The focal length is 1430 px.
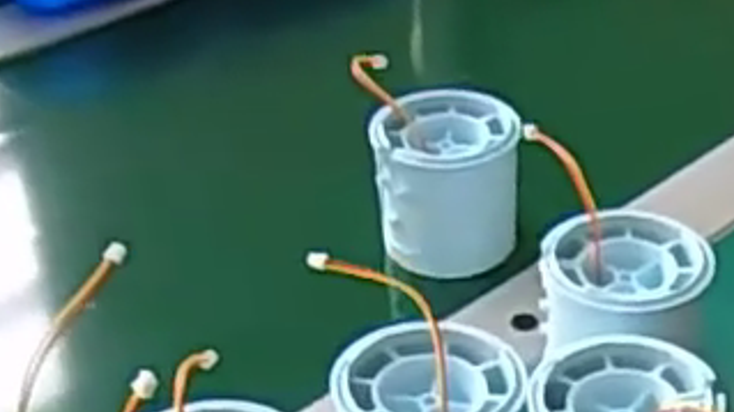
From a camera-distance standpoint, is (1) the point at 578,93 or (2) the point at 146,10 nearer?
(2) the point at 146,10

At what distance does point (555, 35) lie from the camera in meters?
0.89

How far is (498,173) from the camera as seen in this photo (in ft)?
1.75

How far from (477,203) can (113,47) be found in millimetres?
323

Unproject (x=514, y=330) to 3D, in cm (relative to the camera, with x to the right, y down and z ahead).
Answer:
(5.2, 4.4, 50.5)

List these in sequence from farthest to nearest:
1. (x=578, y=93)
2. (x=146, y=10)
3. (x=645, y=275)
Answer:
(x=578, y=93) → (x=146, y=10) → (x=645, y=275)

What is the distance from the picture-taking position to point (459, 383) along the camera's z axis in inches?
16.33

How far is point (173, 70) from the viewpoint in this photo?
31.79 inches

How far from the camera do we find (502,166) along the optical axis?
20.99 inches

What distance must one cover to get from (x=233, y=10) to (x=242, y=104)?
53 mm

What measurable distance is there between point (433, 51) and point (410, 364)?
19.80 inches

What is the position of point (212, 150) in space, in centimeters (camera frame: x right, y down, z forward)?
(-8.6, -3.1, 82.8)

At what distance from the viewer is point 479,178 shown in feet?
1.74

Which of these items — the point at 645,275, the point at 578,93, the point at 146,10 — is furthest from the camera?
the point at 578,93

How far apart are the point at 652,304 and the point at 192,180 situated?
0.43 meters

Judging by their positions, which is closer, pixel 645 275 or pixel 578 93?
pixel 645 275

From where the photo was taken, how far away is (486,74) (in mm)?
904

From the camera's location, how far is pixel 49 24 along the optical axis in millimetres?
754

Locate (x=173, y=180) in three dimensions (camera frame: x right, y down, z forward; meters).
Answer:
(-0.107, -0.013, 0.823)

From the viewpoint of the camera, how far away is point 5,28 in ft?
2.50

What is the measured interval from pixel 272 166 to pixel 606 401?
0.46 metres

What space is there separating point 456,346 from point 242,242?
0.43 meters

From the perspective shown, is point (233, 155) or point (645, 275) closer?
point (645, 275)
